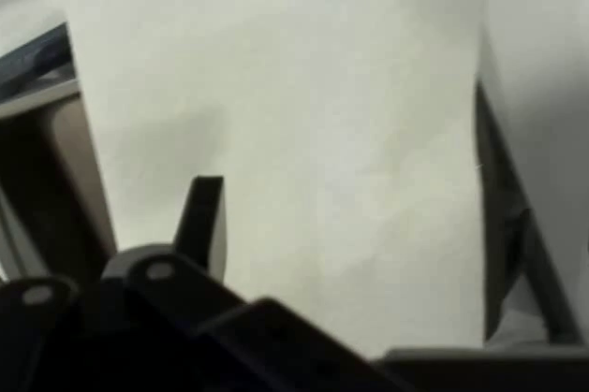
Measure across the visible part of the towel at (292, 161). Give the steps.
Physical span ≈ 18.1 cm
Opposite edges: (102, 178), (486, 144)
Apparent span = sqrt((486 - 102)^2 + (178 - 144)^2) = 386 px
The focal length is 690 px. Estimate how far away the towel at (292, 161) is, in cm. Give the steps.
Distance = focal length * physical span / apparent span = 690 * 18.1 / 386 = 32.4 cm
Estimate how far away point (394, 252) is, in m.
0.35
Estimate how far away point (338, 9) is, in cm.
29.8
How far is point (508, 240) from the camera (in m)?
0.44
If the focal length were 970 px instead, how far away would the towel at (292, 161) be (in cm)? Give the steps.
Distance = focal length * physical span / apparent span = 970 * 18.1 / 386 = 45.5 cm
